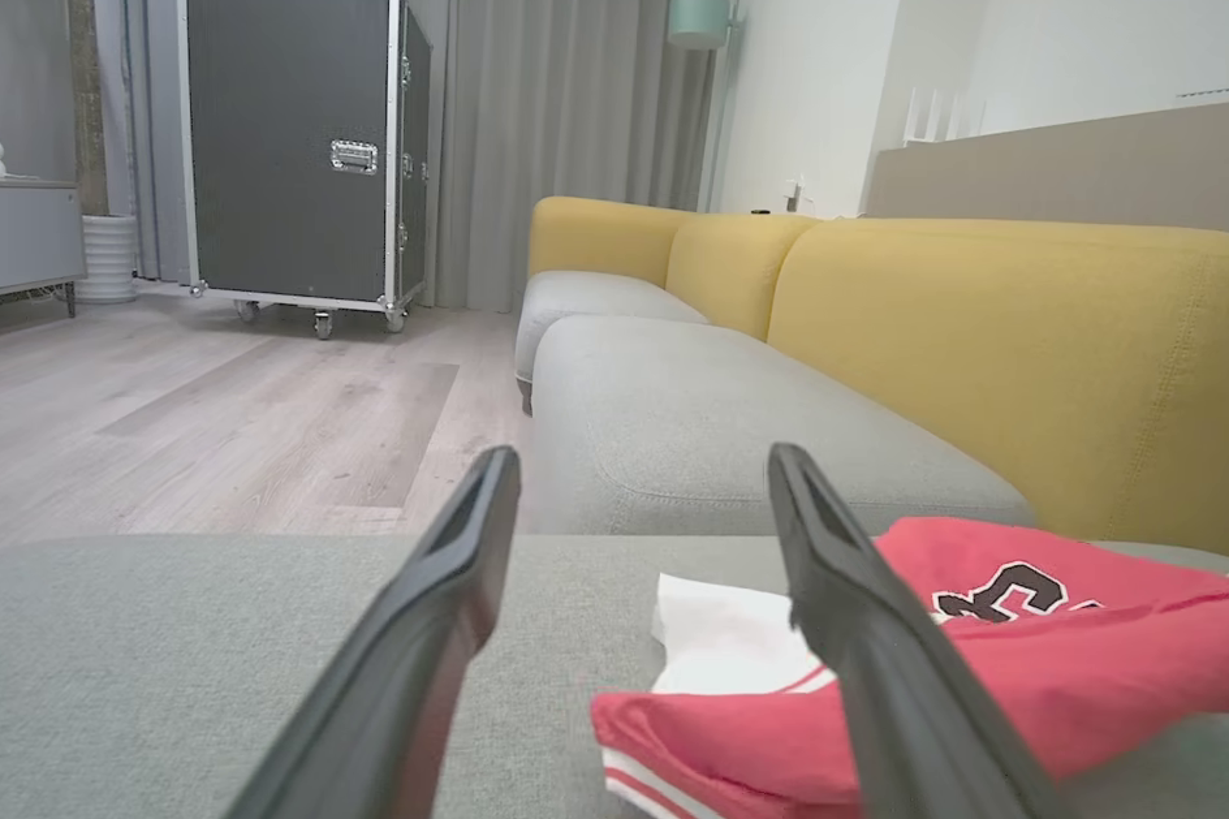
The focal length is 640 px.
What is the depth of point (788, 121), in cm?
245.7
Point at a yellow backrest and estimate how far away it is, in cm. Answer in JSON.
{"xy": [1116, 356], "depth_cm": 73.6}
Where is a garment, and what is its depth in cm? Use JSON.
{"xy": [1145, 642], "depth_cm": 23.3}
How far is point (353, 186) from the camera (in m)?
2.31
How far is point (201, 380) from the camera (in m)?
1.81
